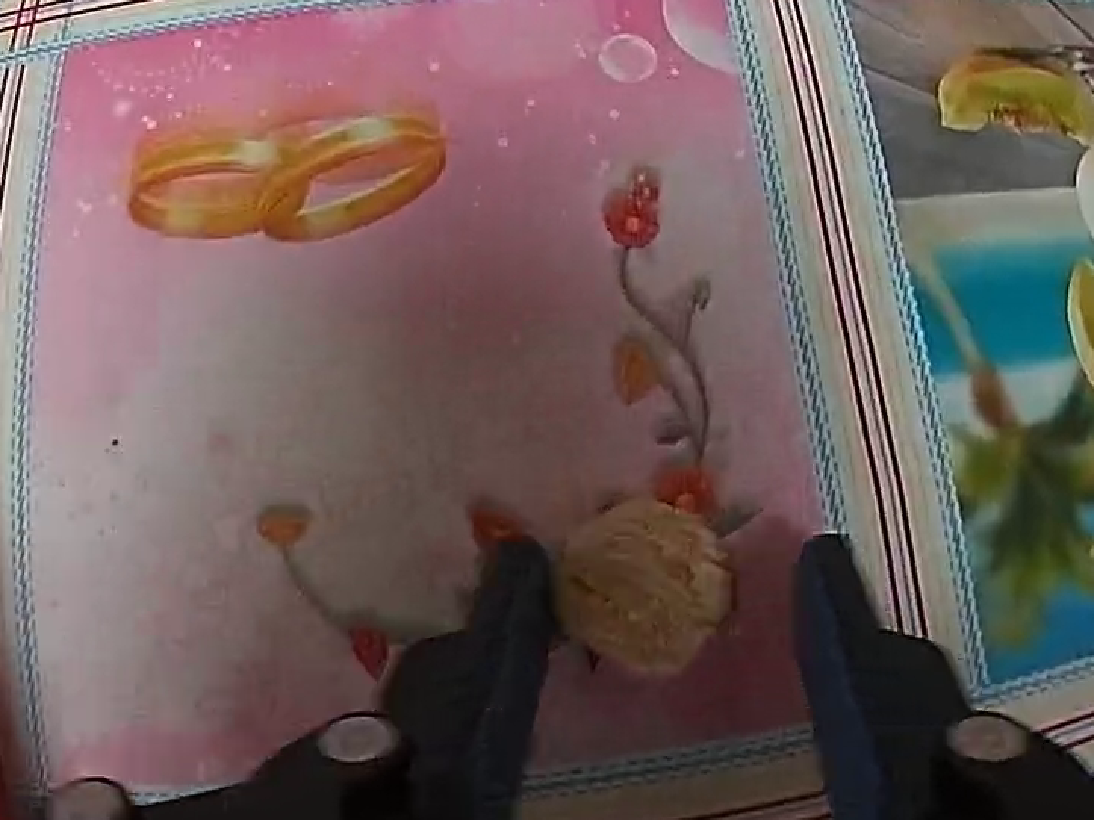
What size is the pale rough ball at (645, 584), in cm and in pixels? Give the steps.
Physical size ≈ 2.3 cm
Edges: (562, 551), (723, 616)
Size in pixels = √((723 - 562)² + (616 - 551)²) = 174 px
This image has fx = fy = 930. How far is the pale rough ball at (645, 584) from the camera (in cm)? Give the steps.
Depth = focal length × physical size / size in pixels = 930 × 2.3 / 174 = 12.3 cm
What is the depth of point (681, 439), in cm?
13.6
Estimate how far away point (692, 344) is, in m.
0.141
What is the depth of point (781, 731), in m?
0.124
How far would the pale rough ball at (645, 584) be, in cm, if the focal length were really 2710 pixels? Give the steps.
Depth = focal length × physical size / size in pixels = 2710 × 2.3 / 174 = 35.8 cm
